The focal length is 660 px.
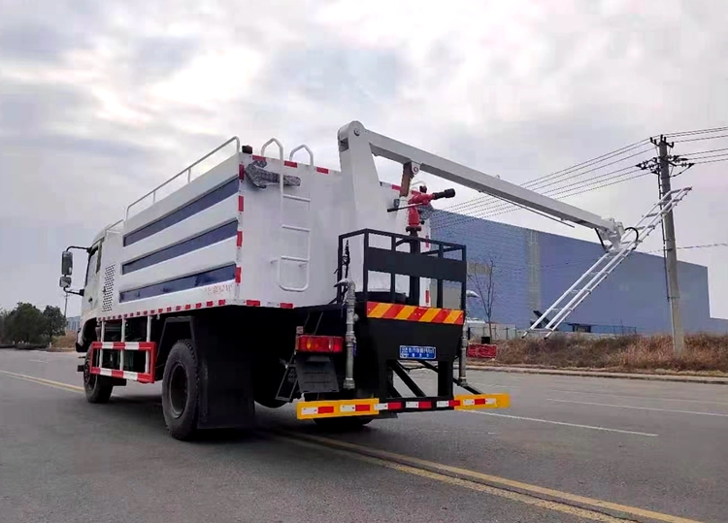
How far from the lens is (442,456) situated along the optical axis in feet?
23.0

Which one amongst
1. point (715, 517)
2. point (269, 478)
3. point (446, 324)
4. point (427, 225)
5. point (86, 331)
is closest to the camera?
point (715, 517)

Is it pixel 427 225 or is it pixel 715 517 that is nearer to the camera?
pixel 715 517

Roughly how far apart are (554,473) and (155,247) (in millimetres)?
6162

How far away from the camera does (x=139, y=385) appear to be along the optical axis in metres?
16.2

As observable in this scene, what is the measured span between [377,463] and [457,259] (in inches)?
95.2

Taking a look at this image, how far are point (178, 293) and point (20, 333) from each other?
240 feet

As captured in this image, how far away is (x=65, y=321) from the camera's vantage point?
76812mm

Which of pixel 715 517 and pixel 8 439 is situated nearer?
pixel 715 517

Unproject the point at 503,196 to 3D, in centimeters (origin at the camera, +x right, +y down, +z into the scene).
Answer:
(209, -98, 998)

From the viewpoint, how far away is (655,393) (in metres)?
15.9

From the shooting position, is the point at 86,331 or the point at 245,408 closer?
the point at 245,408

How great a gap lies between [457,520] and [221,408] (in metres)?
3.52

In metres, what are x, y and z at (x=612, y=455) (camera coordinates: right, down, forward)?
(2.69, 2.11, 7.21)

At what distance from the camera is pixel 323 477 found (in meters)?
6.01

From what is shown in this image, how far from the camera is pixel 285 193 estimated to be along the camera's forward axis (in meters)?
7.44

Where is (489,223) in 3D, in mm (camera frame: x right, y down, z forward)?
(12944, -3898, 68438)

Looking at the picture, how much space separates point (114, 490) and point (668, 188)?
2713 cm

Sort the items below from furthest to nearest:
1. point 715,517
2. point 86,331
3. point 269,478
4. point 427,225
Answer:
point 86,331
point 427,225
point 269,478
point 715,517

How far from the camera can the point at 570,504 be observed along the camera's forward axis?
5.14m

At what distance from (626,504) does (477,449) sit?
2.39m

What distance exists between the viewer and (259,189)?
724cm

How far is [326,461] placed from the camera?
6.74 m
